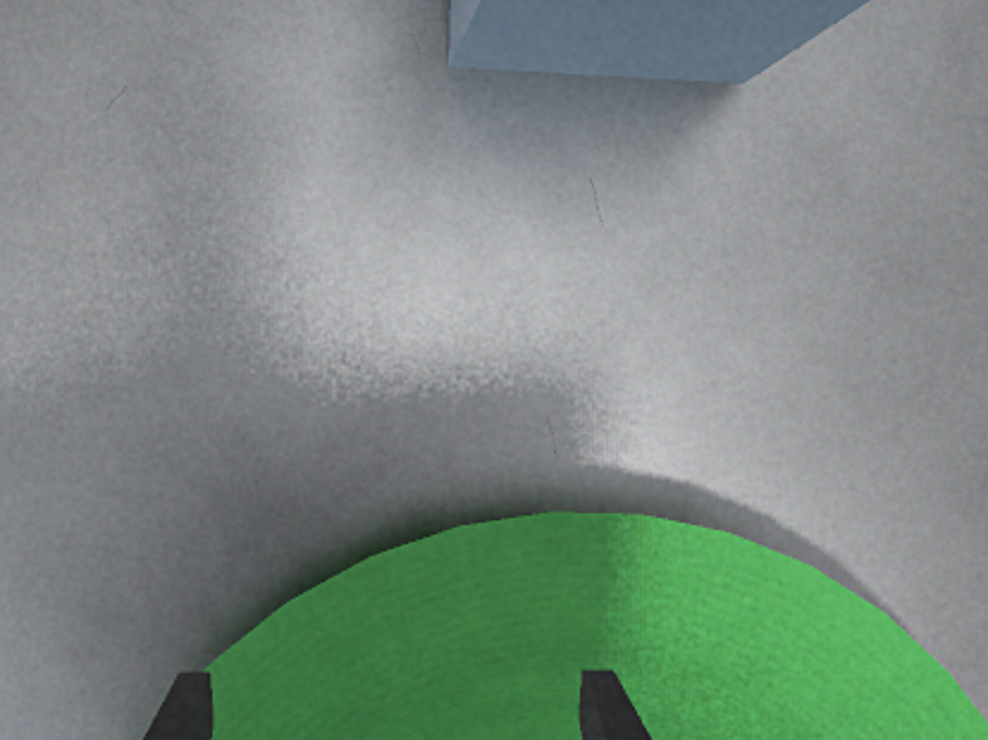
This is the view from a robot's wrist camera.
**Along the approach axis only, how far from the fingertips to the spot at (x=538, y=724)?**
29 mm

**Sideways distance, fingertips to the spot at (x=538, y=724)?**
Right 22 mm

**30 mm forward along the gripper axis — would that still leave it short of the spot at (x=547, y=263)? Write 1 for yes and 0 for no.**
1

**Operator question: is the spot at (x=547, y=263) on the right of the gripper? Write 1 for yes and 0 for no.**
1

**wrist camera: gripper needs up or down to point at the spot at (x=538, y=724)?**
Down

